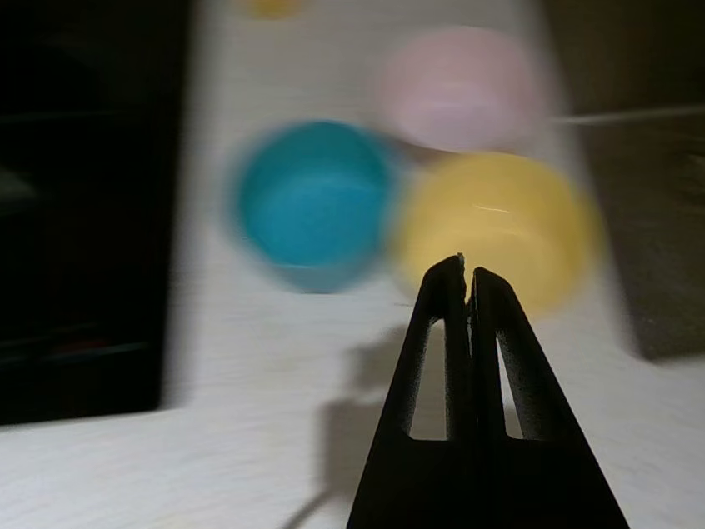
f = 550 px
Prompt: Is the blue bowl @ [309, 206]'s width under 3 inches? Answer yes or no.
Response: no

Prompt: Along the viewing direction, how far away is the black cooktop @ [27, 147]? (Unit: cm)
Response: 44.1 centimeters, roughly.

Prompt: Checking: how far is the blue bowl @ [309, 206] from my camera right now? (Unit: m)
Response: Estimated at 0.406 meters.

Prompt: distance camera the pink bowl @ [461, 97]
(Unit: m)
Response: Around 0.457 meters.

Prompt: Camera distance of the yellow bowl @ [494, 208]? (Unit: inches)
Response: The depth is 16.0 inches.

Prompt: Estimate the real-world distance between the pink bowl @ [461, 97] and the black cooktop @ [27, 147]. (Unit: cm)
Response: Roughly 35.9 centimeters.

